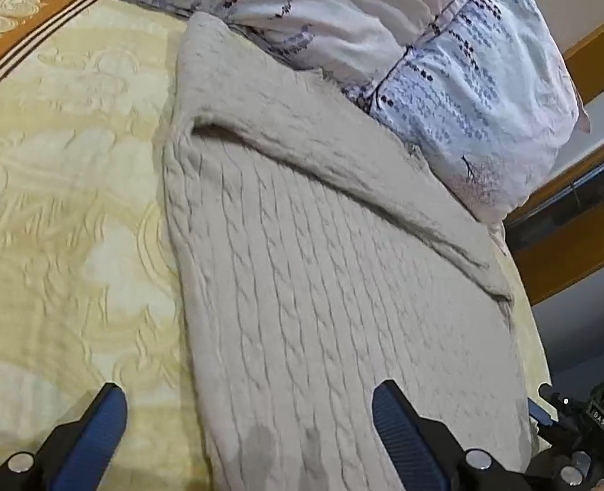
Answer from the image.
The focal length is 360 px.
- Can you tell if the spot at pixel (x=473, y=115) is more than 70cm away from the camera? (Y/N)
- N
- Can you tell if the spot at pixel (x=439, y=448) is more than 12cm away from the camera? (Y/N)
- N
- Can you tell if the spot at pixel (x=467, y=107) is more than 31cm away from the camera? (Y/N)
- Y
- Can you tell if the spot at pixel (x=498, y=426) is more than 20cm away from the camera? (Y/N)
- Y
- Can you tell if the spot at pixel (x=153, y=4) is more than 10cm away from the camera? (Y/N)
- Y
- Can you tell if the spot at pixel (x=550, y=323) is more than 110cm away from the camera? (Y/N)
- Y
